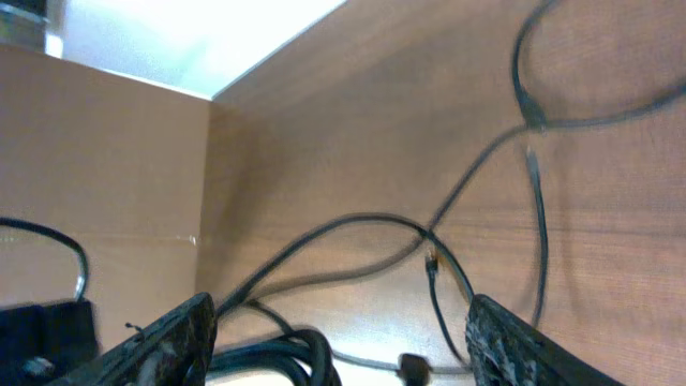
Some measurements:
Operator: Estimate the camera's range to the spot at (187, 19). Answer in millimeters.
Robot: 677 millimeters
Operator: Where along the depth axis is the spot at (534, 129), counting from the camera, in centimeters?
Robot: 33.7 centimeters
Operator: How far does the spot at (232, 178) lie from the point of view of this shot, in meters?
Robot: 0.855 meters
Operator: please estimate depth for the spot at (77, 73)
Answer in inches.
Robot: 32.7 inches
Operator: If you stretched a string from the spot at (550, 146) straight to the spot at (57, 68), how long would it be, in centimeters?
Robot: 101.8 centimeters
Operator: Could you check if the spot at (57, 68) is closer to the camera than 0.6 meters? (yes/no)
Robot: no
